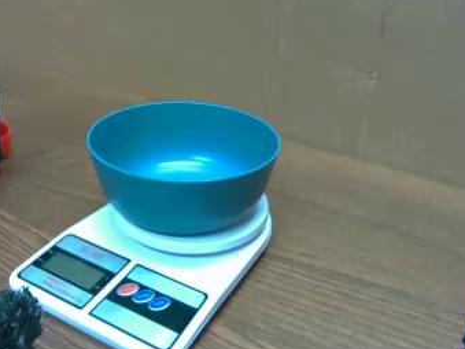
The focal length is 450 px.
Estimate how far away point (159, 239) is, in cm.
36.1
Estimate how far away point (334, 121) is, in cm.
64.6
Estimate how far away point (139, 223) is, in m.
0.36
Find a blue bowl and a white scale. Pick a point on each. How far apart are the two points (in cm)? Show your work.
Blue bowl: pixel (185, 154), depth ≈ 47.2 cm
White scale: pixel (137, 285), depth ≈ 33.7 cm
Offset in the image plane ≈ 9.9 cm
Depth offset = 47.2 − 33.7 = 13.5 cm
Straight-line distance = √(offset in the image plane² + depth offset²) = √(9.9² + 13.5²) = 16.7 cm
